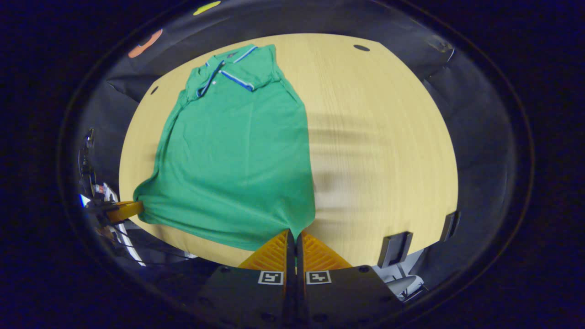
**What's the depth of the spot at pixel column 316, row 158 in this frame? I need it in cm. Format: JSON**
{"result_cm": 21.9}

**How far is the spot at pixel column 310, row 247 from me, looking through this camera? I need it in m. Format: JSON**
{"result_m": 0.107}

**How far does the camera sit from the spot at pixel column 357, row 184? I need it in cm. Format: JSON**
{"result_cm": 20.5}

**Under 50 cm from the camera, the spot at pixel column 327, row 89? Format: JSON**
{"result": true}

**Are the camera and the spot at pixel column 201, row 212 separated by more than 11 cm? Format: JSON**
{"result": true}

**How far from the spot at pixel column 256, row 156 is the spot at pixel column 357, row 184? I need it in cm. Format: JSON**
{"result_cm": 16.3}

